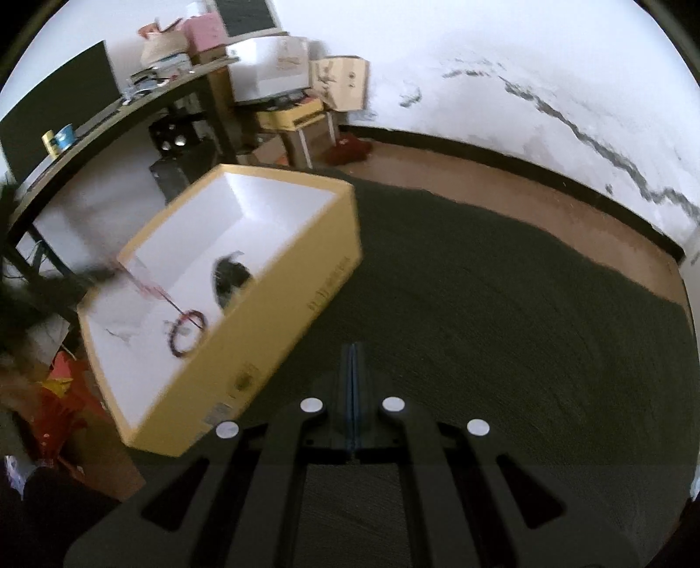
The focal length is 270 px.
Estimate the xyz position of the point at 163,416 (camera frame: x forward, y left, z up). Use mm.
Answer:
(147, 142, -98)

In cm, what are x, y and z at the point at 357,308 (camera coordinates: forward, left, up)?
(29.9, -0.7, -2.5)

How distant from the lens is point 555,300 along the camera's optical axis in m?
0.265

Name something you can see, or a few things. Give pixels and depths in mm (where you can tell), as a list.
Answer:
- desk [134,108]
- yellow box [306,279]: 255 mm
- bead bracelet [186,334]

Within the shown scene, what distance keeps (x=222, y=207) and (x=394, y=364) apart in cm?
35.5

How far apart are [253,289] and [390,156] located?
1475 mm

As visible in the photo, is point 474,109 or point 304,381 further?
point 474,109

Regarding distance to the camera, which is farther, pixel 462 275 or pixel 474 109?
pixel 474 109

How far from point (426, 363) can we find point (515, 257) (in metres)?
0.199

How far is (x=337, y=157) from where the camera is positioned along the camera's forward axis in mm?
1389

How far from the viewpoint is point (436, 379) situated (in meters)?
0.239

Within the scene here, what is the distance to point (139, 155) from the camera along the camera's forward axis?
0.906m

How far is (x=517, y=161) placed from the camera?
45.10 inches

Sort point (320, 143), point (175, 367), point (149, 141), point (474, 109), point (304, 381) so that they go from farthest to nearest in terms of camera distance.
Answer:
point (320, 143), point (474, 109), point (149, 141), point (175, 367), point (304, 381)

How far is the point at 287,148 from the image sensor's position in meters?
1.252

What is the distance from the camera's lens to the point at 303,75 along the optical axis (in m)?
1.188

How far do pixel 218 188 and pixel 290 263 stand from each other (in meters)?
0.255

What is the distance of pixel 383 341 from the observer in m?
0.271
